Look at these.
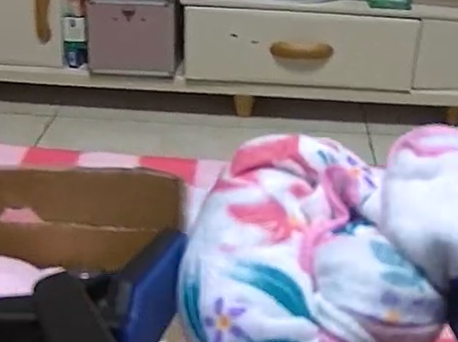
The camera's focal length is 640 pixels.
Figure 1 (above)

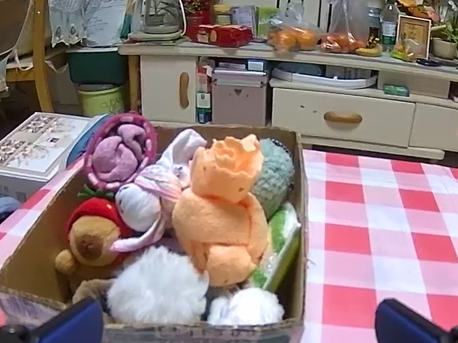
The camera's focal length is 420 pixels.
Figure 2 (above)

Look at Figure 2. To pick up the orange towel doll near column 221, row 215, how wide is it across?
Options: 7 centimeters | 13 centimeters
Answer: 7 centimeters
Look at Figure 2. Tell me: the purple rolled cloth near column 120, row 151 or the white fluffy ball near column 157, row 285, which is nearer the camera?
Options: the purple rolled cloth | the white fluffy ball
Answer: the white fluffy ball
